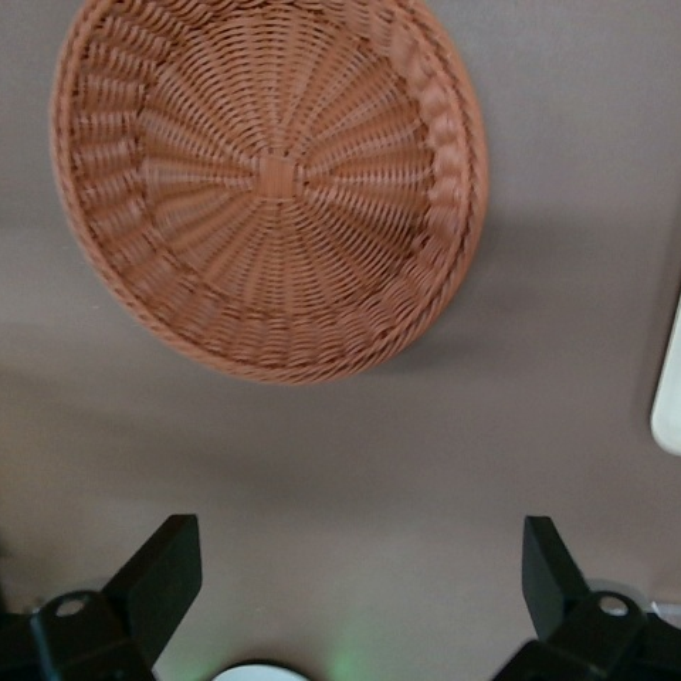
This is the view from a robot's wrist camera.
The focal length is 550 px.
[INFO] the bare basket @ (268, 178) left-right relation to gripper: Left
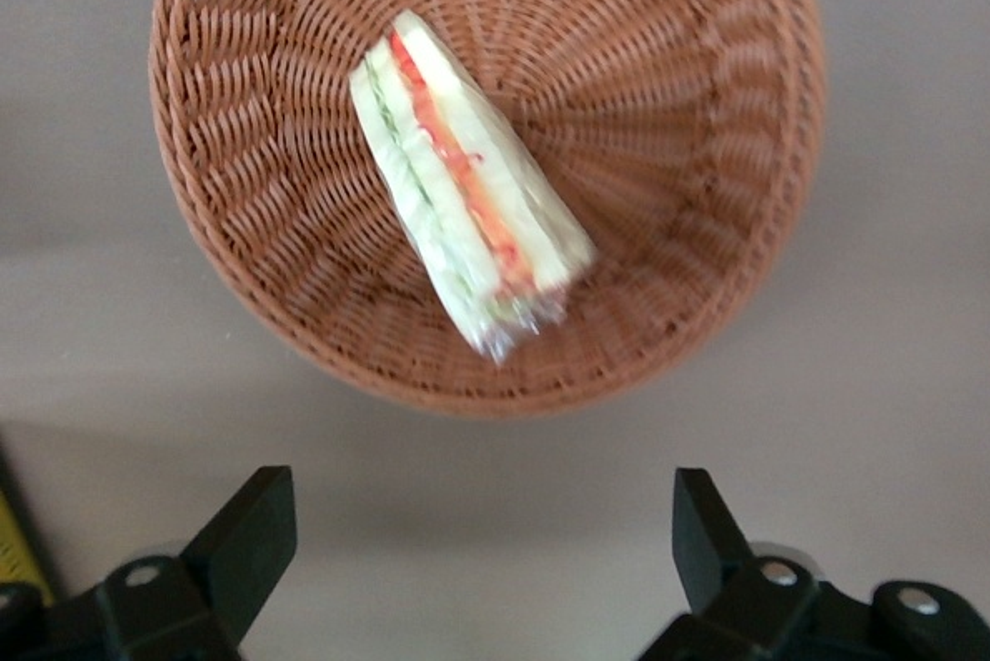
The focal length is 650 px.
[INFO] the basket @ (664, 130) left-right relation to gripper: Right
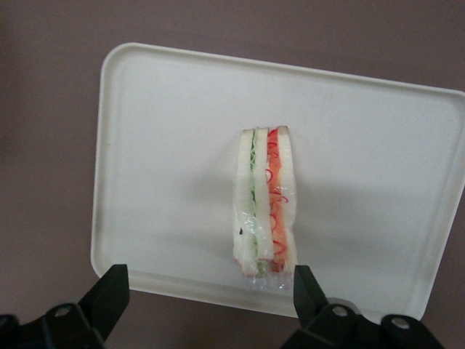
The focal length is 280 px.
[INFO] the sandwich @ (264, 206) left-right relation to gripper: Right
